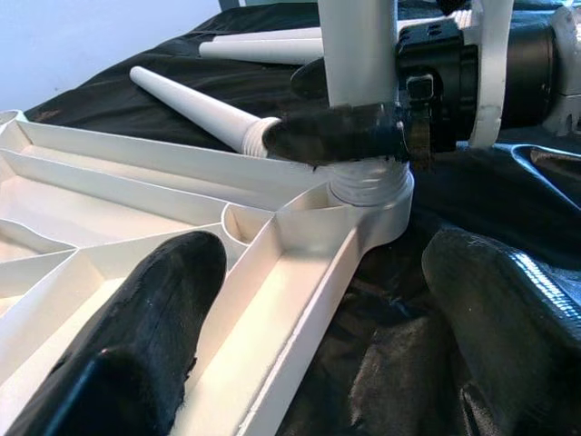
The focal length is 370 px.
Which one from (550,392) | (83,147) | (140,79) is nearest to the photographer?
(550,392)

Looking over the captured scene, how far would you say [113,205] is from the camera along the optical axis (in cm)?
27.9

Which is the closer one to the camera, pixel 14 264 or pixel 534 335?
pixel 534 335

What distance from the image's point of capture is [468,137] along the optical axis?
168 millimetres

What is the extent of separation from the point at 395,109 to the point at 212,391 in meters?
0.145

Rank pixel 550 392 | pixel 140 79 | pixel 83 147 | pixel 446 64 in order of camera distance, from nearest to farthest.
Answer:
pixel 550 392 → pixel 446 64 → pixel 83 147 → pixel 140 79

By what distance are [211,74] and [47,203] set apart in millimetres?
273

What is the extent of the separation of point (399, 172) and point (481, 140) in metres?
0.040

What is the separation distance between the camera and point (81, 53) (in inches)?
23.35

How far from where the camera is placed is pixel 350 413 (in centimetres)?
15.1

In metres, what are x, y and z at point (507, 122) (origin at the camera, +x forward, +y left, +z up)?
(0.169, -0.099, 0.044)

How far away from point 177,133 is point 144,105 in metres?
0.104

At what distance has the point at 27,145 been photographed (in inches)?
14.96

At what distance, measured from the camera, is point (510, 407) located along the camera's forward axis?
0.224 ft

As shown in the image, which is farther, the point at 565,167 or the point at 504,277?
the point at 565,167

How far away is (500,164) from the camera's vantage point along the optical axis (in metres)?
0.248

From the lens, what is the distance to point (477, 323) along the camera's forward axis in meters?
0.079

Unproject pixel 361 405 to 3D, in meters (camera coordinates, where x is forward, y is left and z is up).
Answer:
(0.152, -0.028, -0.078)

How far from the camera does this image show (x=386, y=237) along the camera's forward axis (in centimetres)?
20.9

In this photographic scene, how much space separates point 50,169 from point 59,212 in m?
0.050

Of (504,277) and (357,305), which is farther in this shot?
(357,305)

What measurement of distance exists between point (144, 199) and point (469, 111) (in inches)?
8.28

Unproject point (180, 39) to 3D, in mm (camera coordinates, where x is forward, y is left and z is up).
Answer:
(697, 214, 337)
